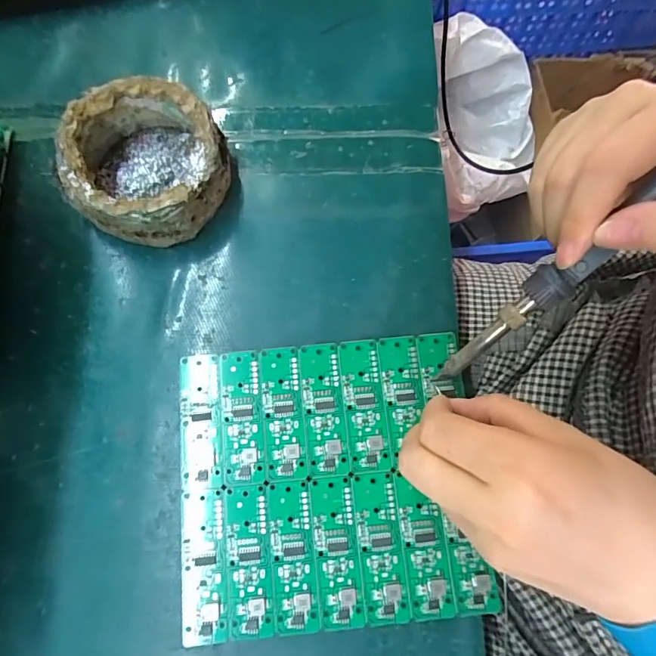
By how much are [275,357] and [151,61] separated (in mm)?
226

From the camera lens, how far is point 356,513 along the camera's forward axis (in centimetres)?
21.5

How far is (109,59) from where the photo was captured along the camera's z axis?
288mm

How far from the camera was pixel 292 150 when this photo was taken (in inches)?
10.77

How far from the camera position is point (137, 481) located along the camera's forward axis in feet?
0.749

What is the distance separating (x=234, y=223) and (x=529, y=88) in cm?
75.8

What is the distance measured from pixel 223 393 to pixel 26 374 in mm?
113

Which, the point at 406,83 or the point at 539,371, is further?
the point at 539,371

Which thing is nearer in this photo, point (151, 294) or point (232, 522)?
point (232, 522)

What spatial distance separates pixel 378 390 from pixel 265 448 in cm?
6.6

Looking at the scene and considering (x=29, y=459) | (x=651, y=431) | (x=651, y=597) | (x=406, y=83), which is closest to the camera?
(x=651, y=597)

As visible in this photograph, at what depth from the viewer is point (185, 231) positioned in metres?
0.248

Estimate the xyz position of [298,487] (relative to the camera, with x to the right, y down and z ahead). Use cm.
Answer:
(-1.5, 8.1, 21.8)

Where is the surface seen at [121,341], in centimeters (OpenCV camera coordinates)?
(-11.8, 0.8, 24.5)

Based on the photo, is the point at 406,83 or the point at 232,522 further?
the point at 406,83

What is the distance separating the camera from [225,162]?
0.831 feet

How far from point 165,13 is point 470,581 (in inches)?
15.52

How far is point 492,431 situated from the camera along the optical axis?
6.58 inches

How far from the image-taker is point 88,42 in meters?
0.288

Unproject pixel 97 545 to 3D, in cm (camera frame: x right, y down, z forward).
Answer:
(-11.8, 11.1, 22.0)

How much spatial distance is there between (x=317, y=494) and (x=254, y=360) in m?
0.077

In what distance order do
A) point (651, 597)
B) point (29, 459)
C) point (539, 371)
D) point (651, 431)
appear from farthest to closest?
point (539, 371) → point (29, 459) → point (651, 431) → point (651, 597)

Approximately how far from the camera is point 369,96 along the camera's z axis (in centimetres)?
28.2
